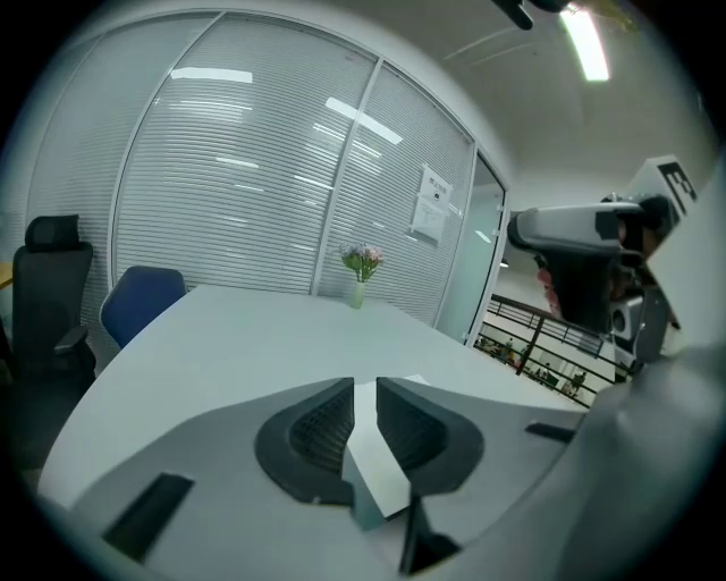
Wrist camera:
[request] Need depth of the point at (260, 203) from the camera. I need it in inches. Round it. Return JSON.
[reply] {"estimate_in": 25}
[request] I'm wondering how far the point at (440, 350) is from the point at (494, 240). I need it in inches. Round it. Return JSON.
[reply] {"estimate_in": 76}
[request] In this image, which is closer: the point at (272, 372) or the point at (440, 350)? Return JSON.
[reply] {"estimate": "point at (272, 372)"}
[request] Say the depth of the point at (439, 258). I need it in inches. Round it. Return JSON.
[reply] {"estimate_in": 49}
[request] Verify: the point at (488, 175) has smaller depth from the camera than the point at (494, 240). Return JSON.
[reply] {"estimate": true}
